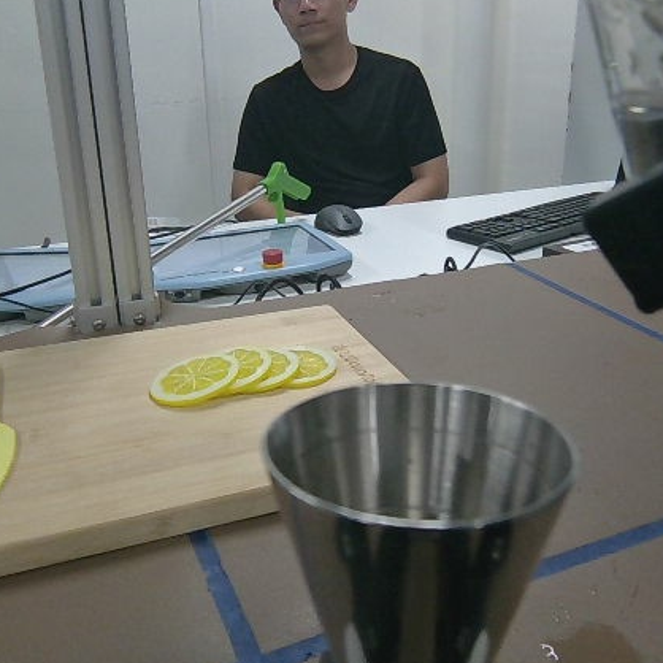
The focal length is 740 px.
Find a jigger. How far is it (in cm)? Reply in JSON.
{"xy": [419, 492], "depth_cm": 14.7}
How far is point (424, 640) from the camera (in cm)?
10.7
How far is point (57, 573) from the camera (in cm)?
34.5
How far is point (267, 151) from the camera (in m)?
1.821
